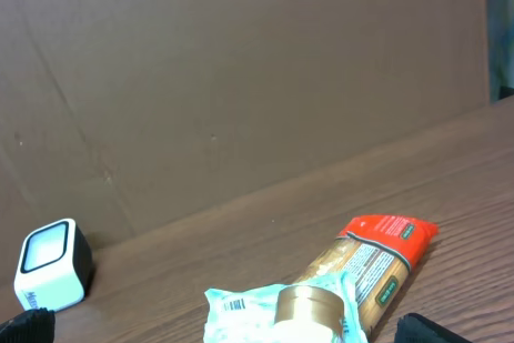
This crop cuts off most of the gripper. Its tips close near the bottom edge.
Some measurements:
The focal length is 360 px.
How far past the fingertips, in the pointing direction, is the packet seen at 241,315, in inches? 6.0in
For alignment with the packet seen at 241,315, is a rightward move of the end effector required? yes
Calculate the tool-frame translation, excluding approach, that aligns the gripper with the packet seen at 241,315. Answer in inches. right by 0.5in; down by 5.3in
